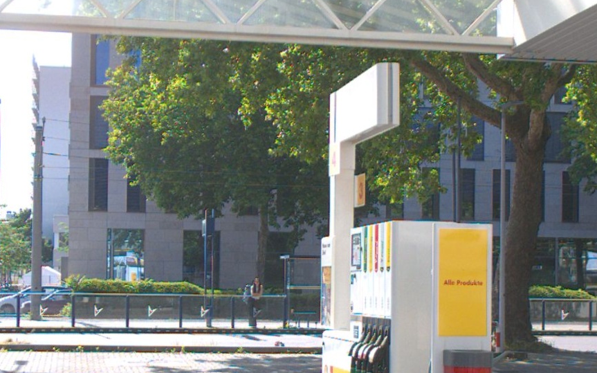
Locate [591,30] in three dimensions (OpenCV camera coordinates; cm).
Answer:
(416, -210, 1631)

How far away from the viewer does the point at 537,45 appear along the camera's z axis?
17.2 m

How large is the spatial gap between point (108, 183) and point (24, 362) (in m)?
53.4

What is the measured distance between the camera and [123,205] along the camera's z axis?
7338 centimetres

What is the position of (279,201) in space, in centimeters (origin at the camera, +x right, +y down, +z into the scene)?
(-109, 77, 6135)

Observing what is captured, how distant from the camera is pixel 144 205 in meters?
73.7

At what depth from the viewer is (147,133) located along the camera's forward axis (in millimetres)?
61193

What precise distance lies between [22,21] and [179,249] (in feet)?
191

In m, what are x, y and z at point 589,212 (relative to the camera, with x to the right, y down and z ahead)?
(20.23, 1.77, 79.01)

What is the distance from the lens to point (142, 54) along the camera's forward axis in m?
27.3

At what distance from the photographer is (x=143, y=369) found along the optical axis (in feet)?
65.9

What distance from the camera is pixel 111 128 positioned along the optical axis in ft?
199

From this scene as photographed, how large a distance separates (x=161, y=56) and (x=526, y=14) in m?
9.32

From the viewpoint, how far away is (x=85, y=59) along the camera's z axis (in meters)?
73.6

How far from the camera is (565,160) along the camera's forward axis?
79074mm

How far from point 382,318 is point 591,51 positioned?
9888 mm
